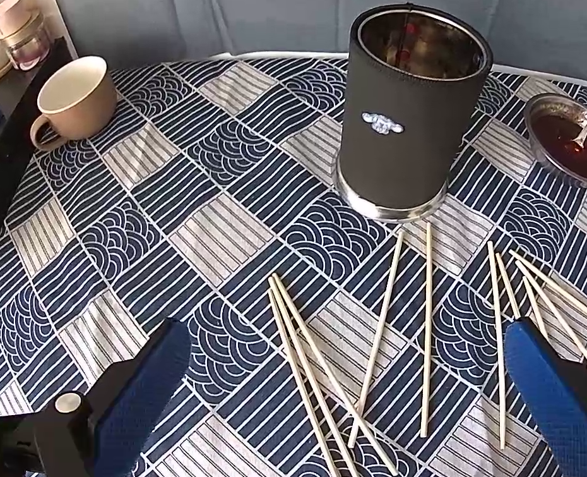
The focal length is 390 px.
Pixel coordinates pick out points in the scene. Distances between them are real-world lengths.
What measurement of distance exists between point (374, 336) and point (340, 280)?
56 mm

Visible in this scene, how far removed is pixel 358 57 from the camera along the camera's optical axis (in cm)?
23.8

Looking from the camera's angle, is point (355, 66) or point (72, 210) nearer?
point (355, 66)

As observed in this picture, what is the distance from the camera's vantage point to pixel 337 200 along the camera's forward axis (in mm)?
367

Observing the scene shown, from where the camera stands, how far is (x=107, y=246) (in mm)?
354

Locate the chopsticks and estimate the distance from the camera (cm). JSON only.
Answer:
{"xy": [426, 332], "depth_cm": 29.8}

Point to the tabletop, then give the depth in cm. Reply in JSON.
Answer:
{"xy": [126, 204], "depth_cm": 37.3}

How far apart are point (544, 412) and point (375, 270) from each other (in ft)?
0.84

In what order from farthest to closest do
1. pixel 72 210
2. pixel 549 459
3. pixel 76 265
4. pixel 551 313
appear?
pixel 72 210 → pixel 76 265 → pixel 551 313 → pixel 549 459

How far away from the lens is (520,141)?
391 mm

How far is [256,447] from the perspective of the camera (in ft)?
0.87

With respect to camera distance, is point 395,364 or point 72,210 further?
point 72,210

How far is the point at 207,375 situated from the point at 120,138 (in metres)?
0.29

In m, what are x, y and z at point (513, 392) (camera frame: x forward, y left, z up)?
(0.269, -0.178, -0.133)

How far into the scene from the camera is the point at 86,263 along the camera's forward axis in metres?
0.34

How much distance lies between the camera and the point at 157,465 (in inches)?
10.19

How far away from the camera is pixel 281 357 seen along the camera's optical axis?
11.80 inches

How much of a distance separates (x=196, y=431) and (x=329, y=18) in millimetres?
458

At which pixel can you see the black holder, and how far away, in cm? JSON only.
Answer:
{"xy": [413, 122], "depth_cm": 24.9}

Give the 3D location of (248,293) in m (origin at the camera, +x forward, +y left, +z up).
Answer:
(0.326, 0.039, -0.046)
